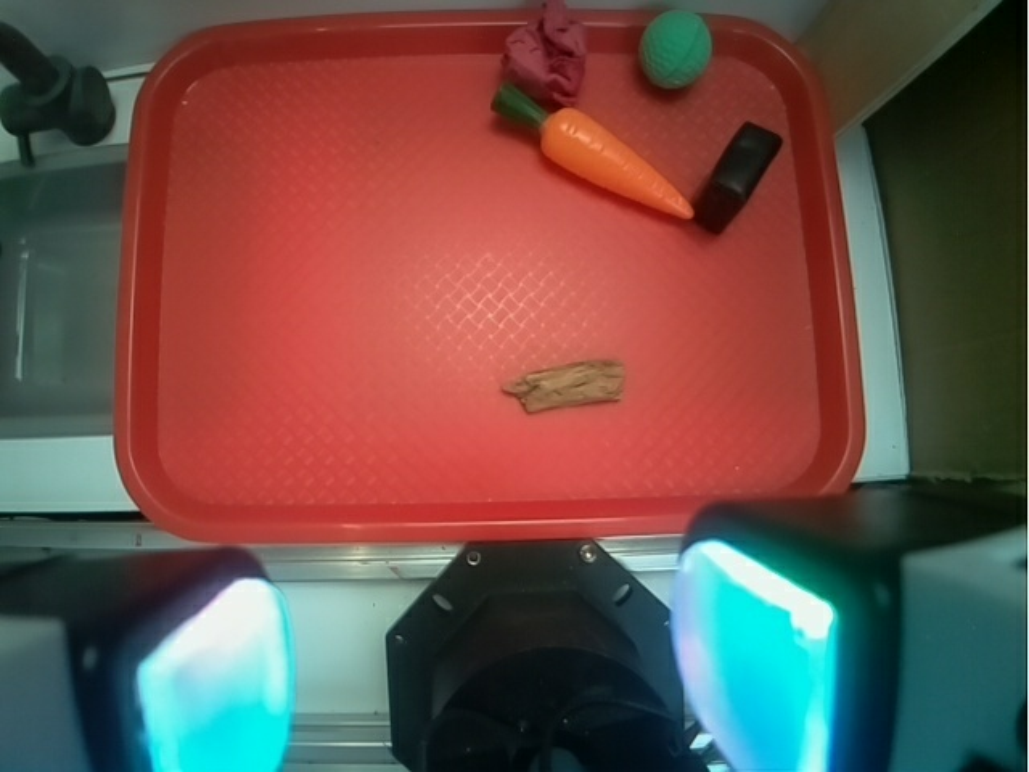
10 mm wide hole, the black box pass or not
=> no
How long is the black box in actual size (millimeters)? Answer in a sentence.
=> Tip to tip, the black box measures about 56 mm.
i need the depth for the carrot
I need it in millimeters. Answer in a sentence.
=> From the look of it, the carrot is 285 mm from the camera.
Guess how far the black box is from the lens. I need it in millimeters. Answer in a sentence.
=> The black box lies at roughly 257 mm from the camera.
